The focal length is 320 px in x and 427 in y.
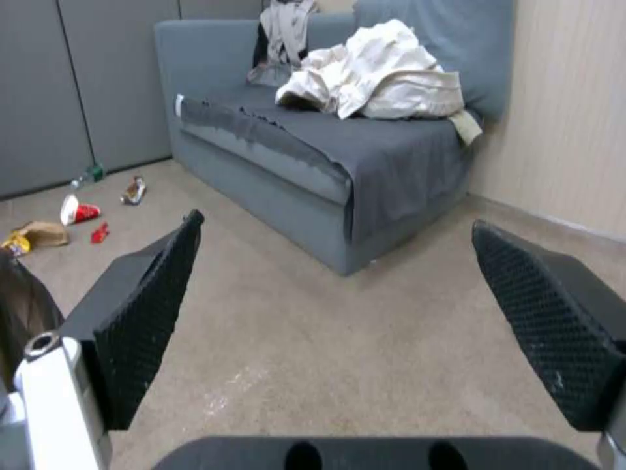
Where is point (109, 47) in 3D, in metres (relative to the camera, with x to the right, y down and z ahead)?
(-0.990, -0.673, 1.505)

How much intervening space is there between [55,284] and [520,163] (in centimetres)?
156.7

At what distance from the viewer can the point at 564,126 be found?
106.1cm

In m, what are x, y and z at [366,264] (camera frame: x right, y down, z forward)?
(0.146, 0.065, 0.943)

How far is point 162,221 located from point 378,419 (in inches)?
39.37

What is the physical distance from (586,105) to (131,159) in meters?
1.968

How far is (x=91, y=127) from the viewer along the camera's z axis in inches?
60.70

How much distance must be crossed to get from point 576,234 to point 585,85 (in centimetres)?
35.9

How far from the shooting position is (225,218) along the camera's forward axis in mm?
1224

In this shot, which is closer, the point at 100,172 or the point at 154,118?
the point at 100,172

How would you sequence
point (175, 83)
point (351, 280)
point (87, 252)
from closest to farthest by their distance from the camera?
point (351, 280), point (87, 252), point (175, 83)

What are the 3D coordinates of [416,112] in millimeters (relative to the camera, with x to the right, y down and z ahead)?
(310, -286, 989)

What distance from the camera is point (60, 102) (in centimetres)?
144.4

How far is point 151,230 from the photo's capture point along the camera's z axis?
1.164m

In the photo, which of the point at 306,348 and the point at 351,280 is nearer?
the point at 306,348

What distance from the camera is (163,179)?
1.579 meters

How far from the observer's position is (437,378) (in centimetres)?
63.1

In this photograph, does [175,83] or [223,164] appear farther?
[175,83]

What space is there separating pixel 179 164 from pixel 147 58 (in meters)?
0.423

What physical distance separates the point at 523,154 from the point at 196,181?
139.0cm

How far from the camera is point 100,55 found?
148.9cm

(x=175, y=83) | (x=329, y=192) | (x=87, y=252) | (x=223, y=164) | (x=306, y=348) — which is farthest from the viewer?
(x=175, y=83)

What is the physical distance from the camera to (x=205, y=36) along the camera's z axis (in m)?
1.594
